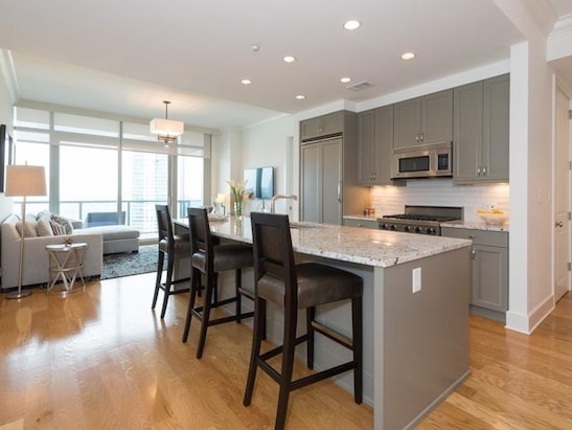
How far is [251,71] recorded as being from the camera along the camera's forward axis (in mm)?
3356

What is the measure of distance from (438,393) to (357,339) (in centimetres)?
57

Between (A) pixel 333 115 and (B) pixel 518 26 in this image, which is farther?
(A) pixel 333 115

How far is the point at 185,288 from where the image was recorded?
3.88 meters

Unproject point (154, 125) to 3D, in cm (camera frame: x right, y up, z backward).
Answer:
(-215, 148, -525)

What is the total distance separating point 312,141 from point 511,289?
3.19 metres

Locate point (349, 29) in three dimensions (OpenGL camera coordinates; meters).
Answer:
(0.51, 1.48, -2.50)

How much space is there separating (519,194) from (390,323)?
213 cm

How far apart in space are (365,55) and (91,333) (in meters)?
3.49

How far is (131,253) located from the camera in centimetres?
627

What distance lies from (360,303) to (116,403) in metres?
1.49

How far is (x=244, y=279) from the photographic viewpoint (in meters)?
2.88

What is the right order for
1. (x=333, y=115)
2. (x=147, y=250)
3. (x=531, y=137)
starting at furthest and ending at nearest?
1. (x=147, y=250)
2. (x=333, y=115)
3. (x=531, y=137)

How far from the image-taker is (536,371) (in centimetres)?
217

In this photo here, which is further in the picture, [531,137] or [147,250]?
[147,250]

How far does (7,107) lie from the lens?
4.85m

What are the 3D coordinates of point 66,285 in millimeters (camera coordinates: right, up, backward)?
(-2646, -837, -3979)

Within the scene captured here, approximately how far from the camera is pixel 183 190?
818 cm

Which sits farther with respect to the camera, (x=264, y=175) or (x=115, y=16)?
(x=264, y=175)

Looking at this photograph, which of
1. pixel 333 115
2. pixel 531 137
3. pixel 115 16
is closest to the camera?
pixel 115 16

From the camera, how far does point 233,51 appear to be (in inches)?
114

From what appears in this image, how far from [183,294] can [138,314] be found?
696 mm

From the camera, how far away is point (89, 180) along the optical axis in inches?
270
